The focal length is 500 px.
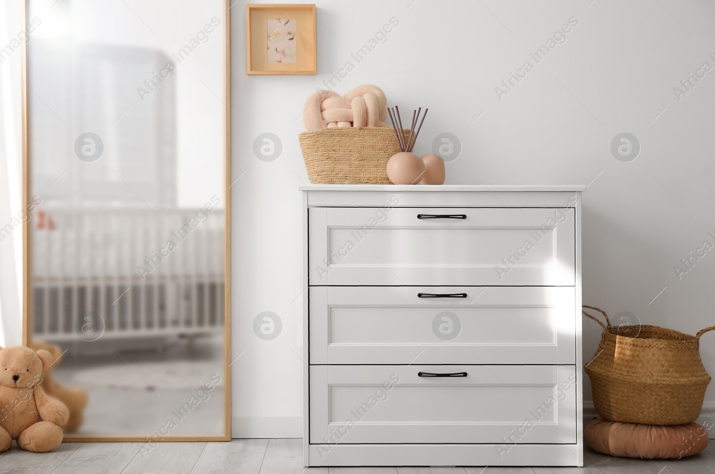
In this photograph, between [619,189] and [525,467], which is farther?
[619,189]

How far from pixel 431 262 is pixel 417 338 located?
10.2 inches

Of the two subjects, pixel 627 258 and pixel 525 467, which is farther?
pixel 627 258

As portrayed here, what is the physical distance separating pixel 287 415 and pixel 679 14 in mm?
2283

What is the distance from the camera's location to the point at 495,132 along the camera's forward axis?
2.03 metres

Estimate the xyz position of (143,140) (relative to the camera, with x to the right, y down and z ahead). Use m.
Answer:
(-0.84, -0.38, 1.96)

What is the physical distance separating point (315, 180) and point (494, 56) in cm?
91

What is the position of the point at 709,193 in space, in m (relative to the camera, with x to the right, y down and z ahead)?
(1.45, -0.18, 2.05)

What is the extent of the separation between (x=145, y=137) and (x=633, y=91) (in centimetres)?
198

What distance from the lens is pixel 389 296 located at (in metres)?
1.66

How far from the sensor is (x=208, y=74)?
1.97 metres

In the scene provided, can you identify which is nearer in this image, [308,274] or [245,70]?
[308,274]

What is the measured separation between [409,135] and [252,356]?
107 cm

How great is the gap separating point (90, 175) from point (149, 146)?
0.84 ft

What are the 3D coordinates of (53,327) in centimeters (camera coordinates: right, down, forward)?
(-119, 36, 195)

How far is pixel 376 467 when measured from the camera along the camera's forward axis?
5.50 feet

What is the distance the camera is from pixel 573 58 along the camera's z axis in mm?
2035

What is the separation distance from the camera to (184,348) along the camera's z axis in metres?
1.95

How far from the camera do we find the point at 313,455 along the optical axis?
1664 mm

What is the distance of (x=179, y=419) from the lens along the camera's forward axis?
193 centimetres

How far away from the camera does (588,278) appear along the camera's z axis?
205 centimetres
